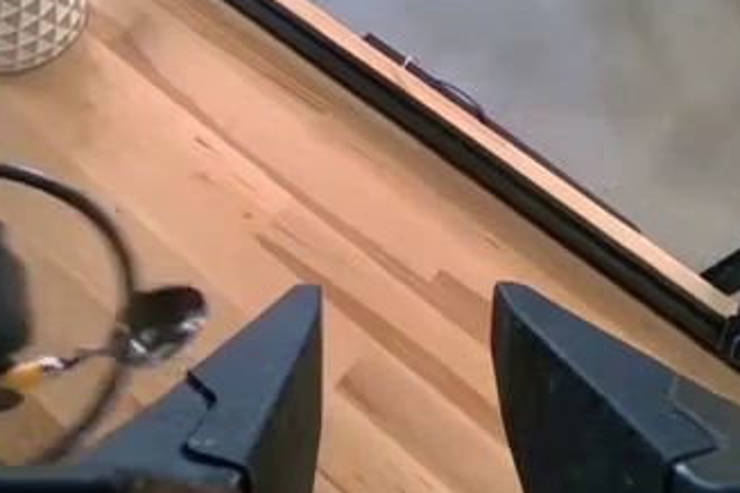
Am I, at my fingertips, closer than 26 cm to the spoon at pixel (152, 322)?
No
